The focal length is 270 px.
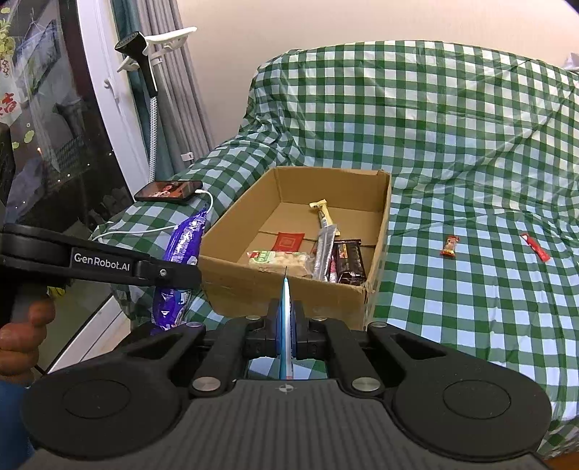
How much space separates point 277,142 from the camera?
79.4 cm

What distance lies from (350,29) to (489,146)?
1.882 feet

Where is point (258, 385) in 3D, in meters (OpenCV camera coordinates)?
(-0.007, 0.034, 0.057)

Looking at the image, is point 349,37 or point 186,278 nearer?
point 186,278

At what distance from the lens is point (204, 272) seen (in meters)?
0.409

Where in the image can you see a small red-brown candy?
(449,246)

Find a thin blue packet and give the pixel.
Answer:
[286,307]

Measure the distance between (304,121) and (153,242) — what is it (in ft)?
1.885

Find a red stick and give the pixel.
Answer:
(535,247)

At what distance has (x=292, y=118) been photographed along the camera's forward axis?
78.4cm

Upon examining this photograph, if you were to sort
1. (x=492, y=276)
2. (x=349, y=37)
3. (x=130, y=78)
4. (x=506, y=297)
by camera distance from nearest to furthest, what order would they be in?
(x=506, y=297)
(x=492, y=276)
(x=349, y=37)
(x=130, y=78)

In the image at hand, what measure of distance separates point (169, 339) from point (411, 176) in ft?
2.349

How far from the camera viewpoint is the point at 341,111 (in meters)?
0.721

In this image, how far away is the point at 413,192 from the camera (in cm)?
65.7

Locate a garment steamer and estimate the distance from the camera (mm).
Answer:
[145,51], 623 mm

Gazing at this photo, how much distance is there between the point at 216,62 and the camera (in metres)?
0.940

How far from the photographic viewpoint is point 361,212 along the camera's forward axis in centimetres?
60.9

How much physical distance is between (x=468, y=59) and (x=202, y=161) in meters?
0.803

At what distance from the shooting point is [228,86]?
99.7cm

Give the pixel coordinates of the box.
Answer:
(253,289)

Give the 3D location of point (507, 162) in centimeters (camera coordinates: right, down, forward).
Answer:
(61.5, -22.1, 54.5)

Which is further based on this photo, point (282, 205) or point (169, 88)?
point (169, 88)
